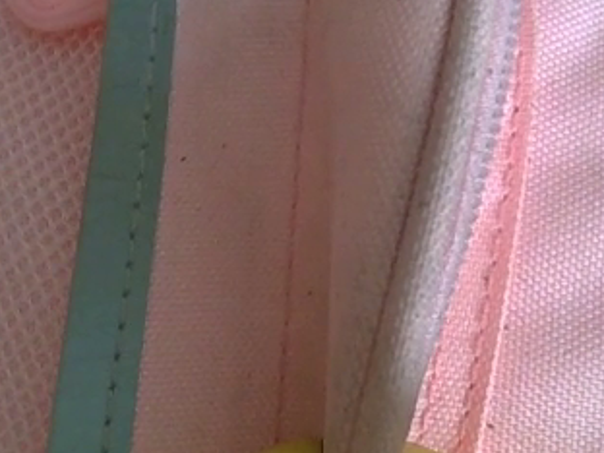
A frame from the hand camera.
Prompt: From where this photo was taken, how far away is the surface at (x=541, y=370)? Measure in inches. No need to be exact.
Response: About 4 in.

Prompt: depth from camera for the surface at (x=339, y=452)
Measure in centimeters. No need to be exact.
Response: About 8 cm.

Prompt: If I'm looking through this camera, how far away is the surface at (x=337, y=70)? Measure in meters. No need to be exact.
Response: About 0.10 m.

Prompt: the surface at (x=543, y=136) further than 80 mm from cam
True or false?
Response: True.

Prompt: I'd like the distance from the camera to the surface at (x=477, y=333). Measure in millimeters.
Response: About 106 mm.

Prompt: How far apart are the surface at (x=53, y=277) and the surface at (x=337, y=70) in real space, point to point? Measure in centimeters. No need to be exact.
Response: About 5 cm.

